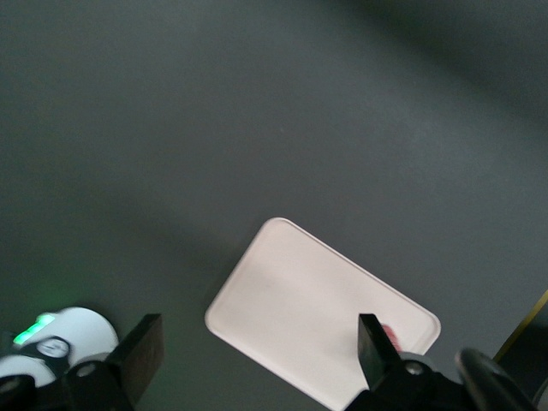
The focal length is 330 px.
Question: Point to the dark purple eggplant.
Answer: I don't see a dark purple eggplant.

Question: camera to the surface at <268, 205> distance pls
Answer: 23.2 inches.

